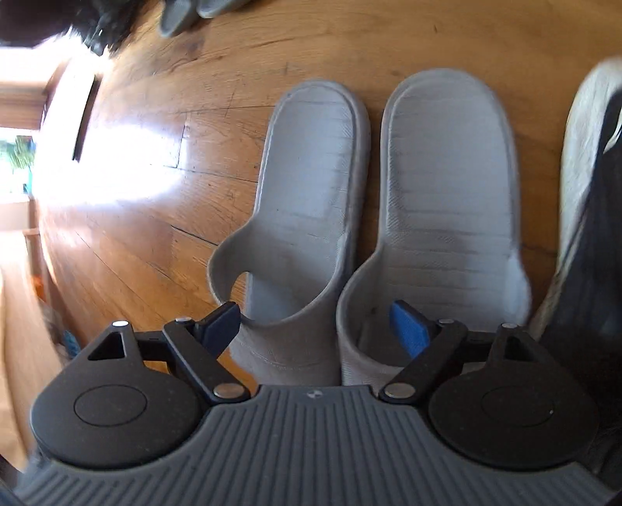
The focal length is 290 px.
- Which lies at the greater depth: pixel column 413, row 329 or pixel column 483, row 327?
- pixel column 483, row 327
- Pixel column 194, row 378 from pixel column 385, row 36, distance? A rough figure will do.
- 0.24 m
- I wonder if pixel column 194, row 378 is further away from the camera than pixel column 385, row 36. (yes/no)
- no
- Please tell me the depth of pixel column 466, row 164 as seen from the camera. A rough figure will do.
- 0.14 m
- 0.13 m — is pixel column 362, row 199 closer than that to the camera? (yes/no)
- no
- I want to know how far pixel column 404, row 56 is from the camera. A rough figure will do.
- 0.17 m
